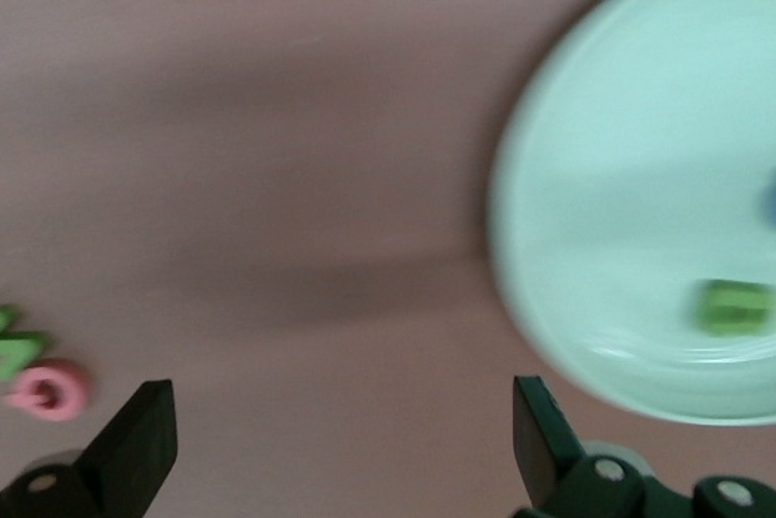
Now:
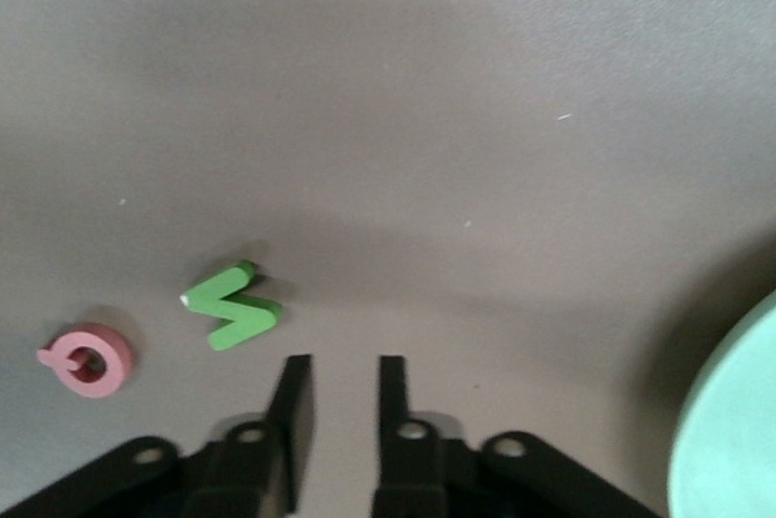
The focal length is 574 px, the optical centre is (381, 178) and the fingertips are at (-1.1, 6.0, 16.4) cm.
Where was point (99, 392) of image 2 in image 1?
[67, 415]
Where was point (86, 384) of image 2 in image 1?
[55, 410]
